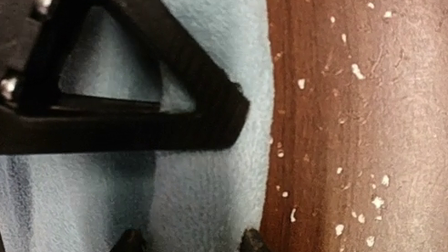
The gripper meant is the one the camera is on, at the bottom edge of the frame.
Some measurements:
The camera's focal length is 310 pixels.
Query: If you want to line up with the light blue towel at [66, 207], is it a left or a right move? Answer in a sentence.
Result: Pretty sure it's left.
